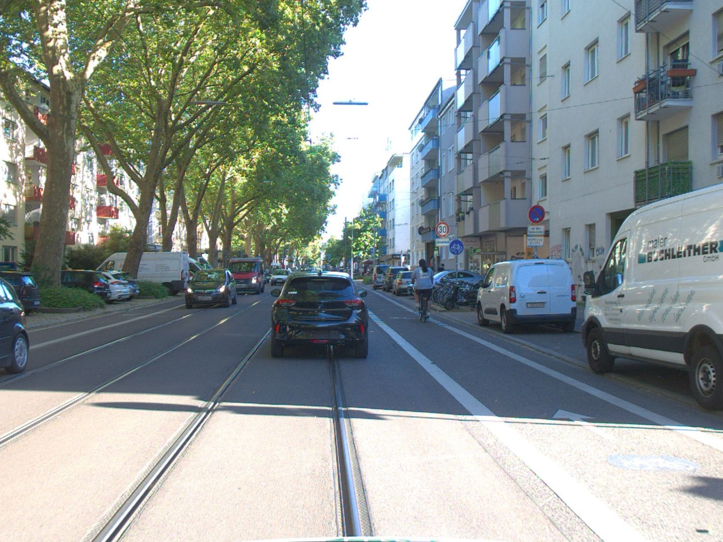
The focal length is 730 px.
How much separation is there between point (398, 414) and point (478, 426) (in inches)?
35.4

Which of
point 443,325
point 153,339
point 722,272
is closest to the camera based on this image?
point 722,272

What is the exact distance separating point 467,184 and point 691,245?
125 ft

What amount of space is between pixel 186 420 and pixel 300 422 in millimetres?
1155

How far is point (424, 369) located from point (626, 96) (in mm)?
18132

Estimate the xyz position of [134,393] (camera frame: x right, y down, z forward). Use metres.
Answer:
(-2.77, 1.43, 8.86)

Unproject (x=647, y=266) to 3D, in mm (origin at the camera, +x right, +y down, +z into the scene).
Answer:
(3899, -56, 10050)

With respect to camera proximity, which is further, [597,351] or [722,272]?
[597,351]

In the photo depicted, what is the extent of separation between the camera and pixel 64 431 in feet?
22.3

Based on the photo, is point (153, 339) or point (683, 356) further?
point (153, 339)

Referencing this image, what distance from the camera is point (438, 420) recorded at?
7.50 m

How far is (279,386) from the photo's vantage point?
950cm

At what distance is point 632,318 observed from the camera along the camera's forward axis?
34.5 feet

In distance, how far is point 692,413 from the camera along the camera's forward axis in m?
8.25

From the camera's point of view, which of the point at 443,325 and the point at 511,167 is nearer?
the point at 443,325

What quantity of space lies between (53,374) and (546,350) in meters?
9.21

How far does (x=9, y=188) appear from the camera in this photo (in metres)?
49.1

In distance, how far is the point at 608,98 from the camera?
27.3 meters

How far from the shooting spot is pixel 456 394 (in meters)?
9.12

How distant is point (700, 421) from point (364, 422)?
3.50 m

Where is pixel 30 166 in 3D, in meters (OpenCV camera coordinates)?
(-25.04, -7.55, 54.71)

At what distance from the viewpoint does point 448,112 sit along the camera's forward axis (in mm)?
60959

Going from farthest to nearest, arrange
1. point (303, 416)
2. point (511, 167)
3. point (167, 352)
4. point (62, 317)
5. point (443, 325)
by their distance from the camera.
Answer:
1. point (511, 167)
2. point (62, 317)
3. point (443, 325)
4. point (167, 352)
5. point (303, 416)
